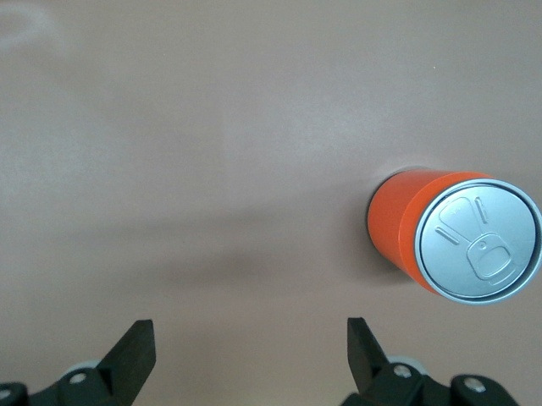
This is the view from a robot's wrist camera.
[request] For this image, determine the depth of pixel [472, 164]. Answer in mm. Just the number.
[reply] 595
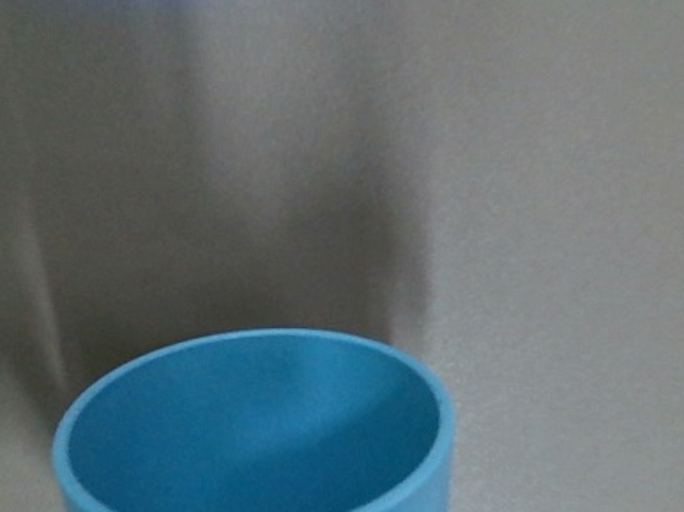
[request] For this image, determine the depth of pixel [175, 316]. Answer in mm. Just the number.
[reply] 169
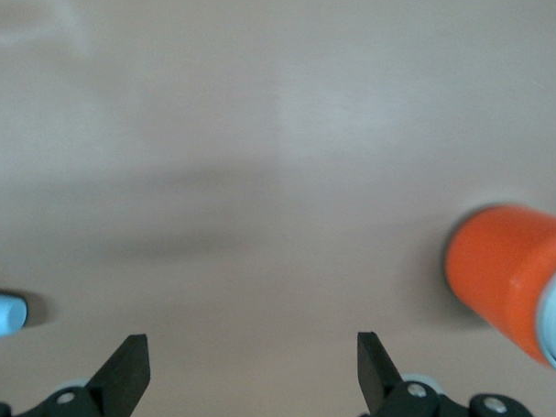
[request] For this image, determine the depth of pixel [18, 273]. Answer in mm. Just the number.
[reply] 581
